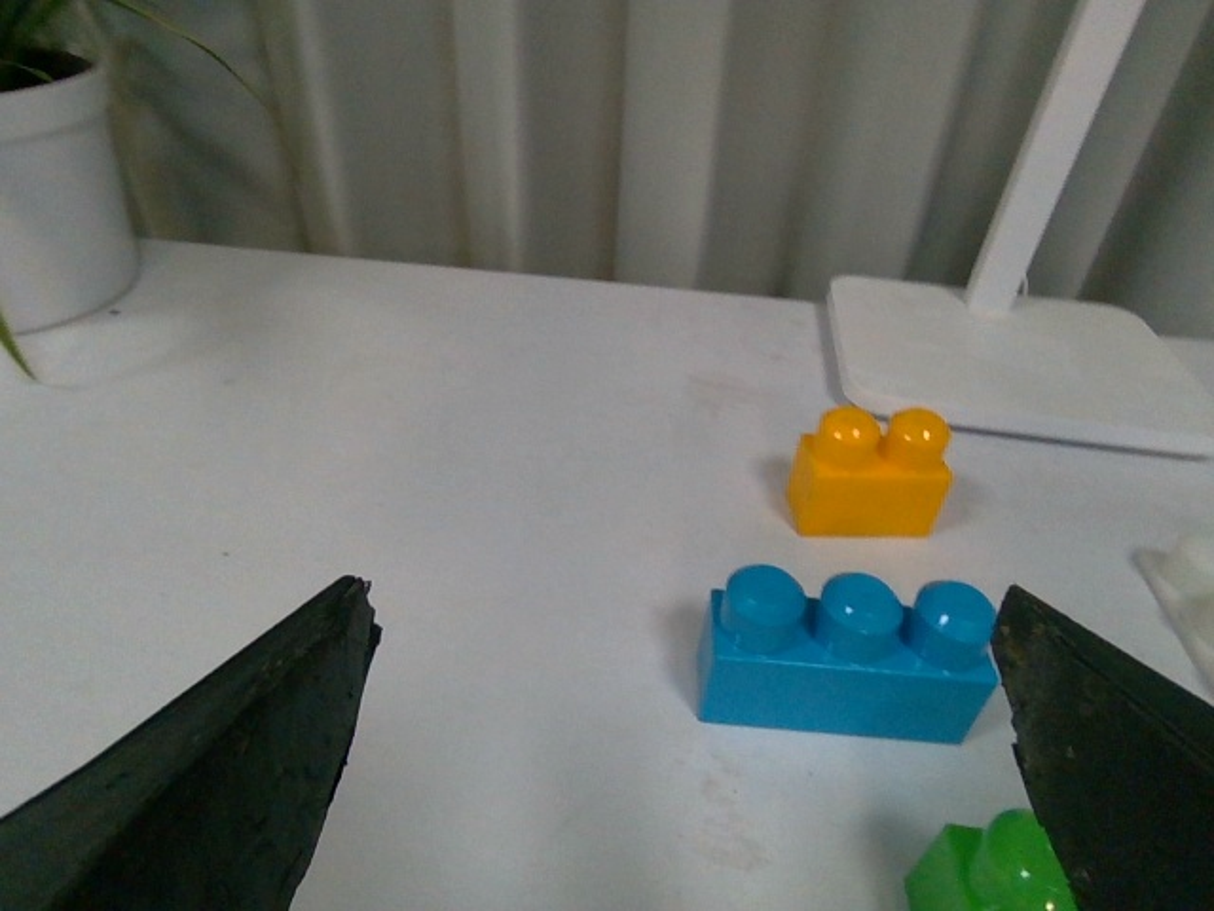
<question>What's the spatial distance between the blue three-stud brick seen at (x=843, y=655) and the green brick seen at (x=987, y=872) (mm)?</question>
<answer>Around 76 mm</answer>
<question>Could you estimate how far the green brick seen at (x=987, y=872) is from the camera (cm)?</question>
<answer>Around 18.8 cm</answer>
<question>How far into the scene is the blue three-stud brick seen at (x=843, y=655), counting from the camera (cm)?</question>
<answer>Around 25.1 cm</answer>
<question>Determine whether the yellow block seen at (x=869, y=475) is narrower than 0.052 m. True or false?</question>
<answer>False</answer>
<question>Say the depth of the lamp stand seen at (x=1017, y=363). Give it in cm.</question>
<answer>Around 47.5 cm</answer>
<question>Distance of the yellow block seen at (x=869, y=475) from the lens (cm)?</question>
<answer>Around 33.8 cm</answer>
